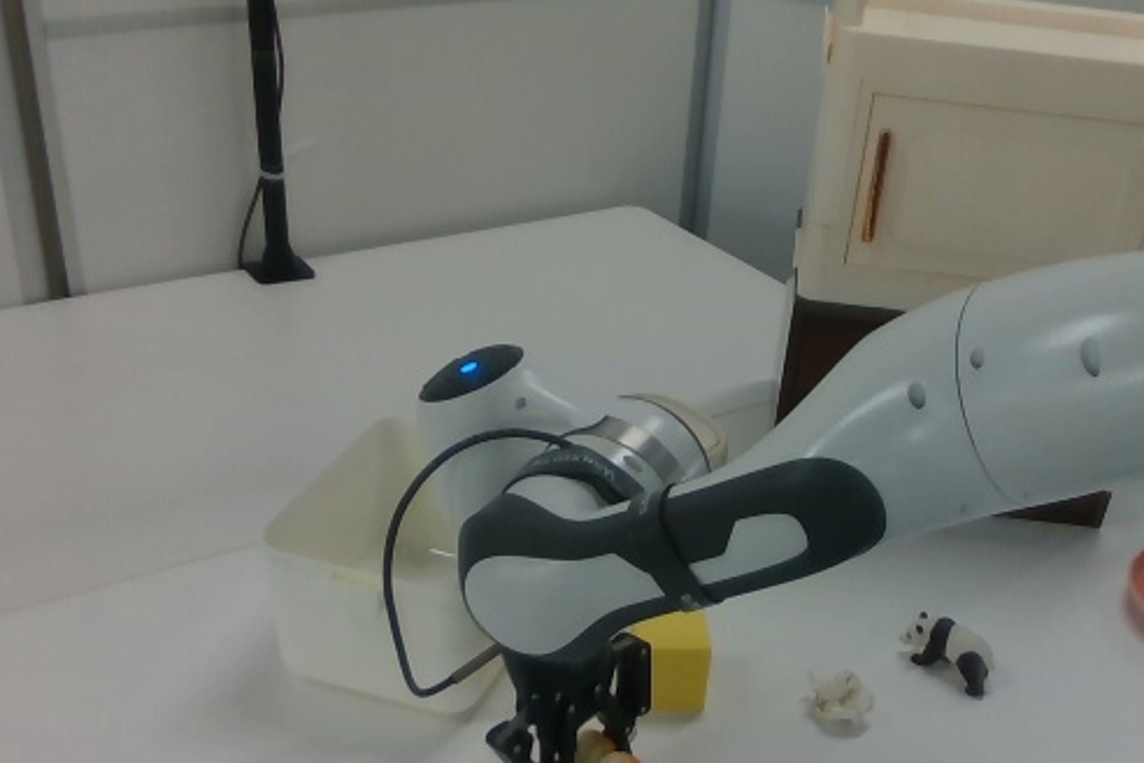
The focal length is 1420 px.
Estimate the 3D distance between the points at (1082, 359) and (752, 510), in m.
0.167
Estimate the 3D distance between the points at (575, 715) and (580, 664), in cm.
5.3
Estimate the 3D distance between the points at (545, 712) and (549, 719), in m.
0.008
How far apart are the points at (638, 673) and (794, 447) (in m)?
0.384
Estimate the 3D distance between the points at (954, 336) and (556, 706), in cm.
43.8
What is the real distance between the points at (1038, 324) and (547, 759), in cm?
52.6
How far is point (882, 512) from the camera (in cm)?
66.8
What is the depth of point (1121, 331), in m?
0.597
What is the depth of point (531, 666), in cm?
93.6
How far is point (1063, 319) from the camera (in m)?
0.612
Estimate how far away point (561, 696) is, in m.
0.974
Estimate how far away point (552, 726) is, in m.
0.978
